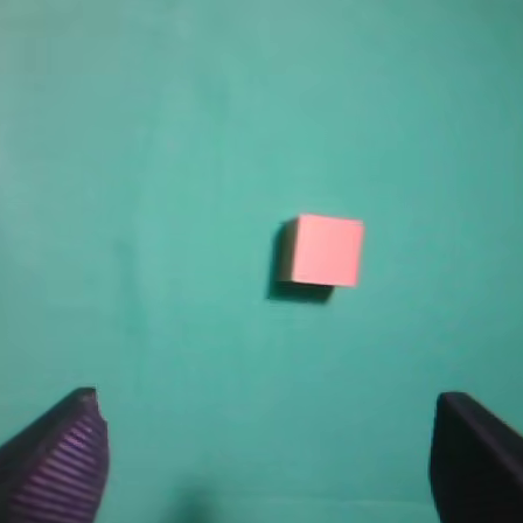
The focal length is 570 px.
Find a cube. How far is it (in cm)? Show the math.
Pixel: (322, 245)
Opposite edges: (283, 245), (359, 255)
Span in pixels = sqrt((359 - 283)^2 + (255 - 245)^2) = 77 px
Actual span ≈ 3.8 cm
Distance = focal length * actual span / span in pixels = 570 * 3.8 / 77 = 28.1 cm
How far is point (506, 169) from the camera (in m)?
0.34
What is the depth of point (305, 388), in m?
0.29
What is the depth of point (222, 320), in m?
0.28
